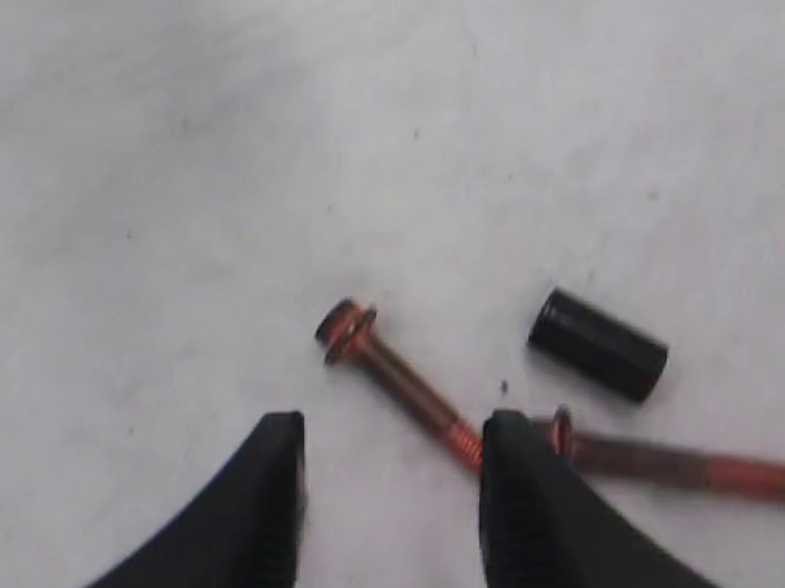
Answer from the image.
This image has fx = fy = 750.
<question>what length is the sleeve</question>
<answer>I'd say 3 centimetres.</answer>
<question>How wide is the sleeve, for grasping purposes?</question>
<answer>Probably around 2 centimetres.</answer>
